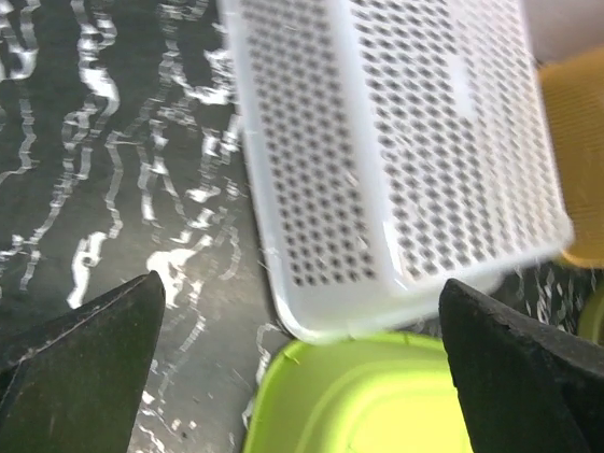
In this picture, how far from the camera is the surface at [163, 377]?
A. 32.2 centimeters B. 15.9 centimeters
A.
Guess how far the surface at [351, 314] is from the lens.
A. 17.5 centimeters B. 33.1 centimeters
B.
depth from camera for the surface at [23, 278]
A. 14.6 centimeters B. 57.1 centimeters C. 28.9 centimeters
C.
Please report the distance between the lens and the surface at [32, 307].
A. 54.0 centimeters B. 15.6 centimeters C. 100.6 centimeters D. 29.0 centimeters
D.
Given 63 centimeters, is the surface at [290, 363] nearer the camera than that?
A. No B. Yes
B.
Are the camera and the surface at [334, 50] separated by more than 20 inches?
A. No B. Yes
A.
